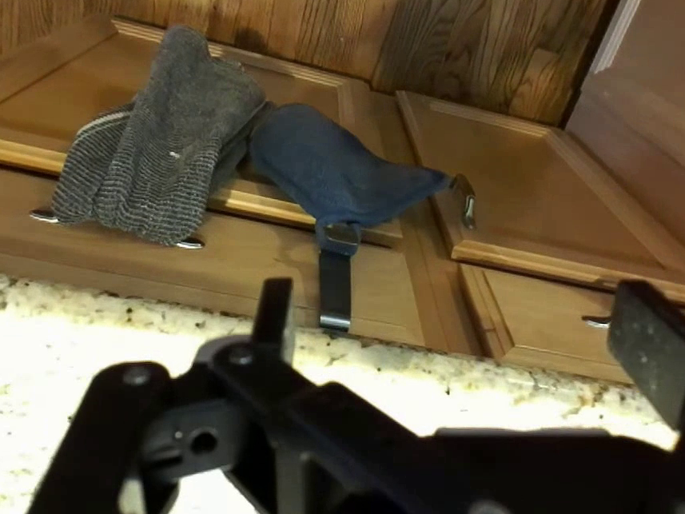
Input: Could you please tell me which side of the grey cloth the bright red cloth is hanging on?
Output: The cloth hanging to the right of the grey one is actually blue, not red.
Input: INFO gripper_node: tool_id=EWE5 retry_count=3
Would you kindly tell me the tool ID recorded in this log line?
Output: The tool ID recorded in the log line is EWE5.
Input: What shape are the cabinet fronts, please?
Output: The cabinet fronts are rectangular.
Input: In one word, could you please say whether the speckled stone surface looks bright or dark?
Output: Bright
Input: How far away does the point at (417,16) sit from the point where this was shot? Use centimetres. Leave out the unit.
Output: 110.1
